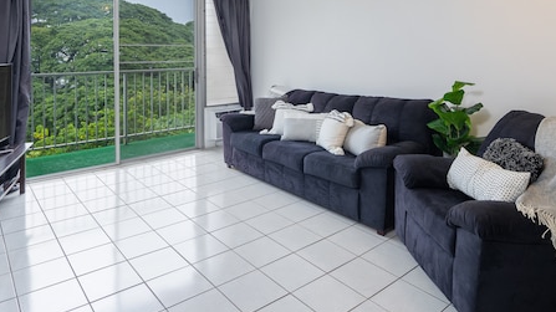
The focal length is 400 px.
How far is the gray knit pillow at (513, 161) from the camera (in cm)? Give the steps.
Edges: (489, 143), (542, 171)
Real size: about 35.0 cm
Size in the image = sqrt((542 - 489)^2 + (171 - 143)^2) = 60 px
Depth = focal length * real size / size in the image = 400 * 35.0 / 60 = 233.3 cm
